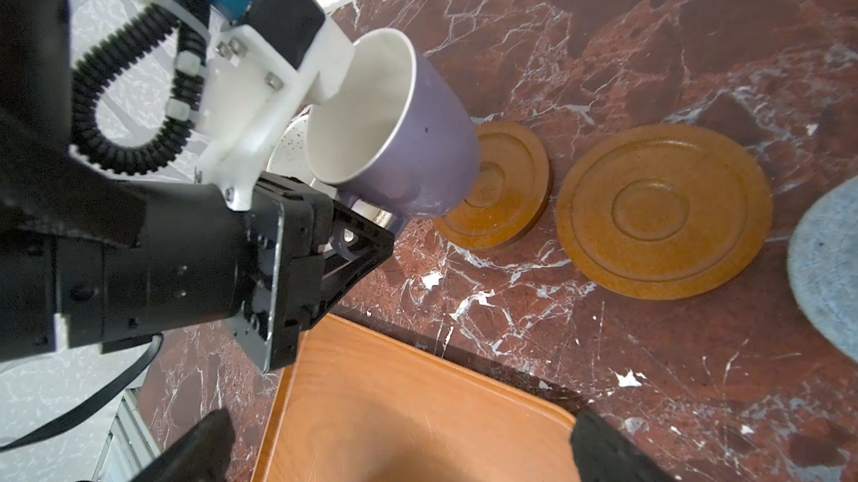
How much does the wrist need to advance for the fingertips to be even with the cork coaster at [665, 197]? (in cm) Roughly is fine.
The approach-axis offset between the TCP and the cork coaster at [665, 197] is 14 cm.
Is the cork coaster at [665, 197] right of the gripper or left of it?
With respect to the fingers, the cork coaster at [665, 197] is located on the right.
